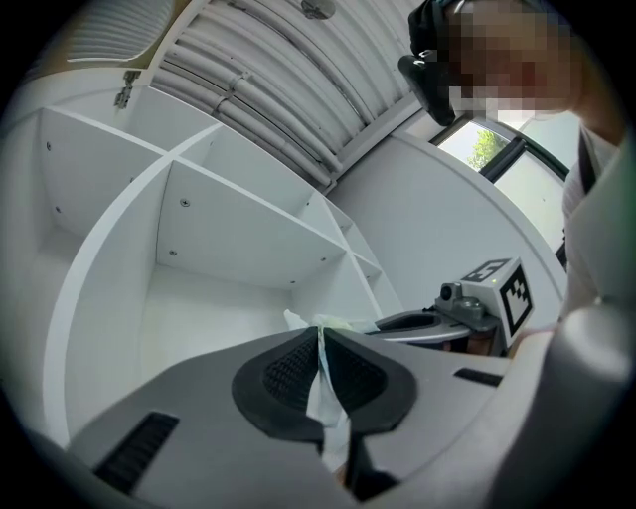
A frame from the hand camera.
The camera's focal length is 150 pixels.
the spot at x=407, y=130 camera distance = 1042 millimeters
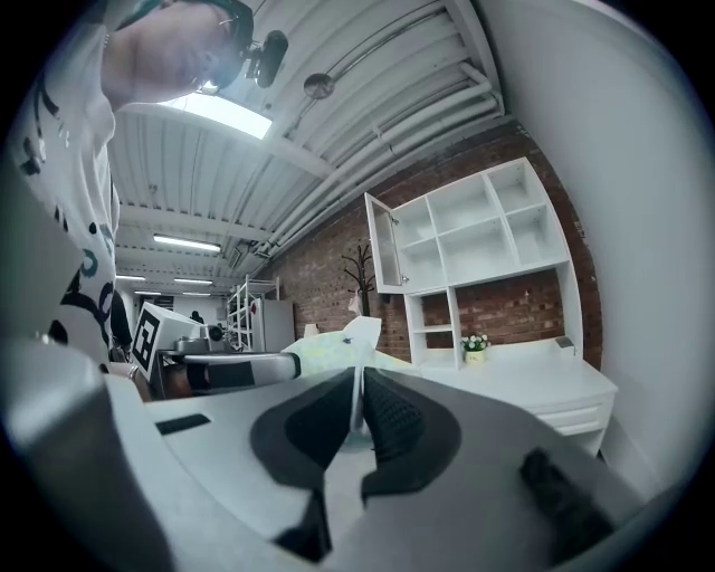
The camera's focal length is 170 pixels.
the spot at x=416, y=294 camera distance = 1081 millimeters
